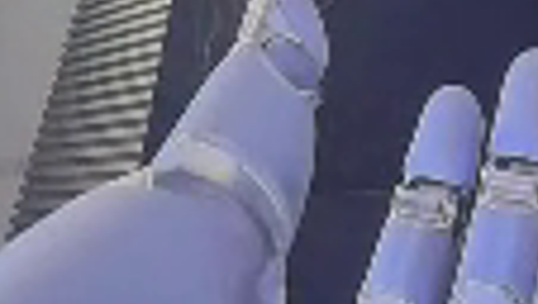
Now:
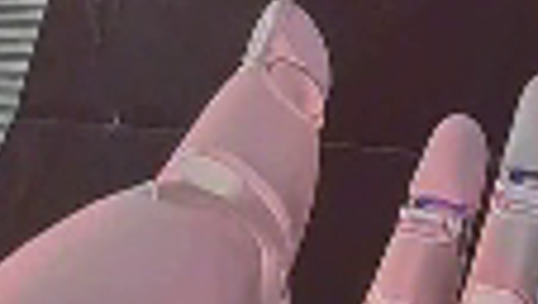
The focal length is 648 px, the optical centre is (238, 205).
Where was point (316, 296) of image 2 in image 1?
out of view
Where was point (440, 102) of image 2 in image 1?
out of view
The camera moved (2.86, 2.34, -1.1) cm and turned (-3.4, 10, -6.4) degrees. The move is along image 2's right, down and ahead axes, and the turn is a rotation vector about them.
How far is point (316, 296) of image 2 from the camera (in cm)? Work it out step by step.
In image 1: out of view, so can't triangulate
Depth by eye ≈ 79.2 cm
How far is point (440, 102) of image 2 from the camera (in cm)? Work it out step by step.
In image 1: out of view, so can't triangulate
Depth by eye ≈ 79.2 cm
